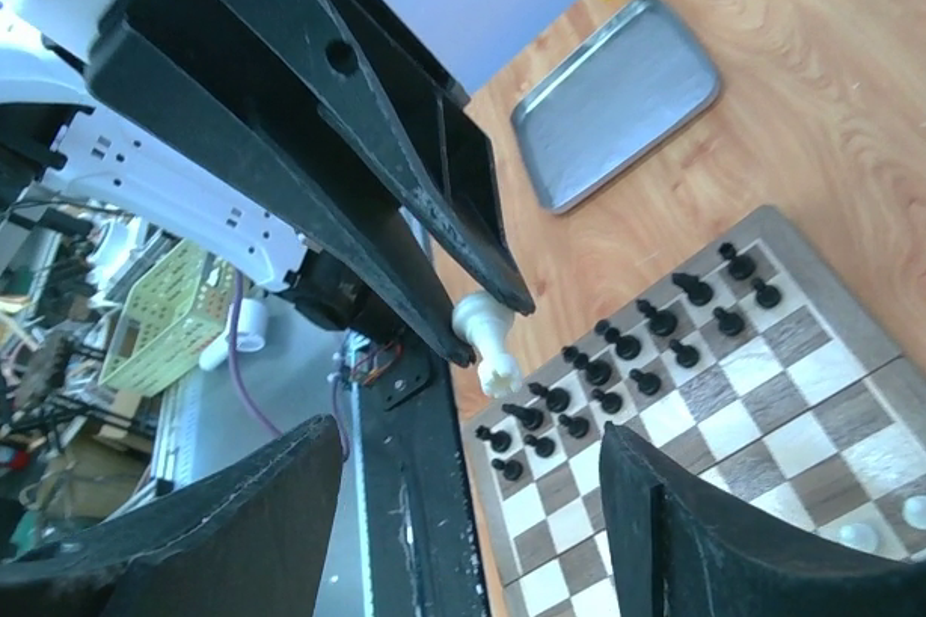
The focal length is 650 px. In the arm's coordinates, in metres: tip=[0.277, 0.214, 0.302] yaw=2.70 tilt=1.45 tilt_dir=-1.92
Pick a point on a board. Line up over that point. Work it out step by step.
Board: at (804, 418)
Going straight down, the gripper lands at: (813, 607)
Gap right in the image: about 0.025 m
Gap up in the image: about 0.094 m
Image right, in the arm's axes = (cos(yaw), sin(yaw)) = (cos(2.70), sin(2.70)) = (-0.904, 0.427)
Image up, in the arm's axes = (-sin(yaw), cos(yaw)) = (-0.427, -0.904)
Move = gap right * image right + gap up * image up = 0.025 * (-0.904, 0.427) + 0.094 * (-0.427, -0.904) = (-0.063, -0.074) m
New position = tip + move = (0.277, 0.214) + (-0.063, -0.074) = (0.214, 0.140) m
Length of the move = sqrt((-0.063)^2 + (-0.074)^2) = 0.097 m
Lined up before the move (within 0.02 m)? 0.097 >= 0.02, so no
